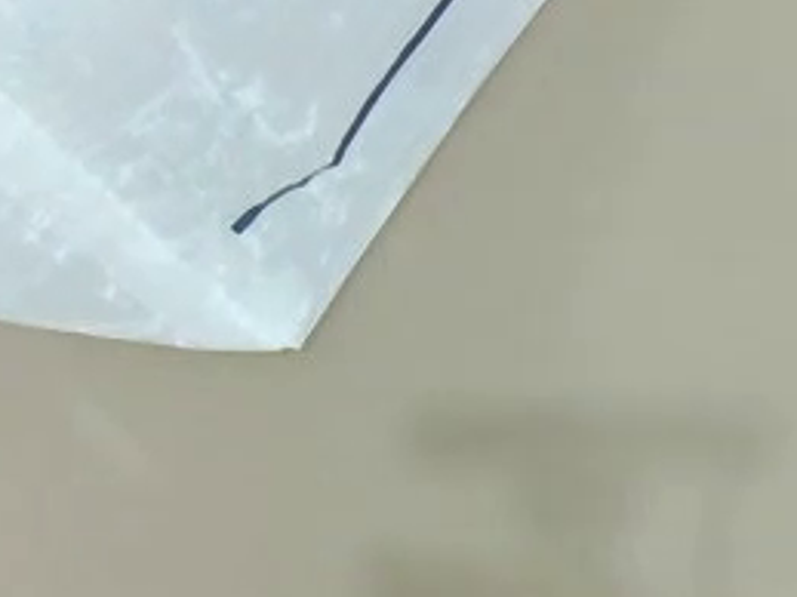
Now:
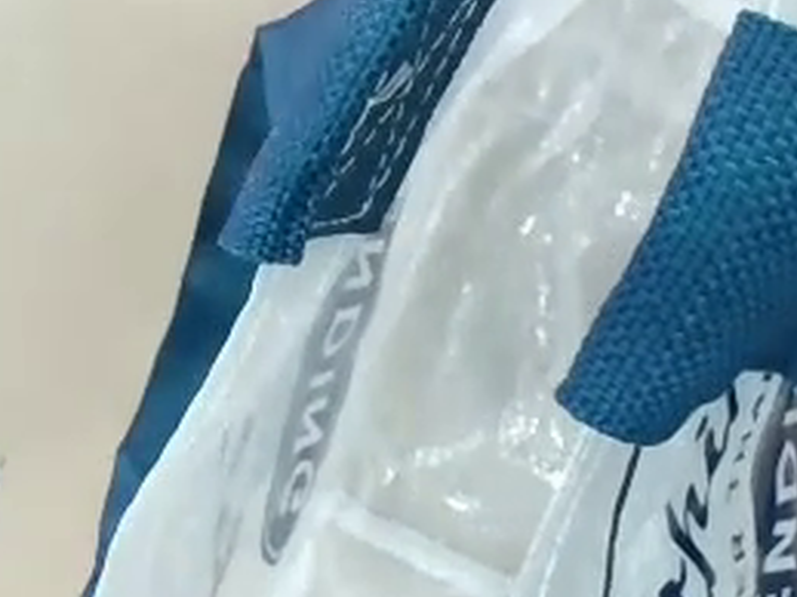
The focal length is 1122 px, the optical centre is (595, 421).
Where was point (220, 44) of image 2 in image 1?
out of view
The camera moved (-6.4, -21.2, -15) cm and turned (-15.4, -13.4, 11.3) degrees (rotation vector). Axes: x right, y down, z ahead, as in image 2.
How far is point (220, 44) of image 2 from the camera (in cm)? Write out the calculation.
Same point in image 1: out of view, so can't triangulate
Estimated depth ≈ 42.4 cm
